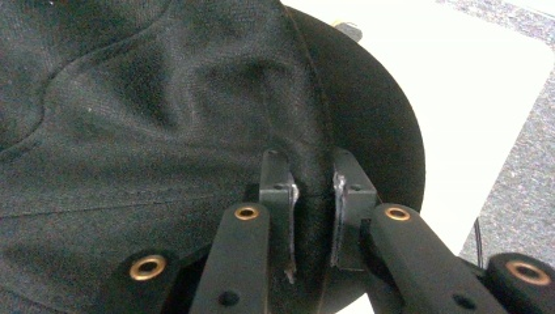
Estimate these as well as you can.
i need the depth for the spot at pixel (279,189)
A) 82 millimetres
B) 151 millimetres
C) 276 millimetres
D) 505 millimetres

A)

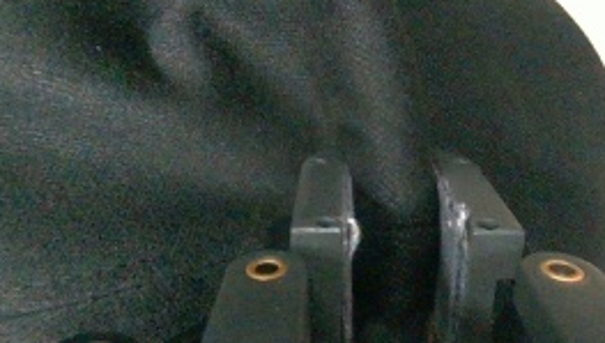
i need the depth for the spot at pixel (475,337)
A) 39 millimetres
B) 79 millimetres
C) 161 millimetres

B)

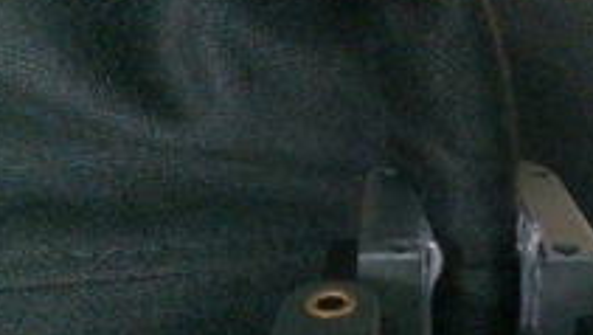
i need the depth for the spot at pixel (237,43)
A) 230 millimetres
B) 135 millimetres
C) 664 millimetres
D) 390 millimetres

B)

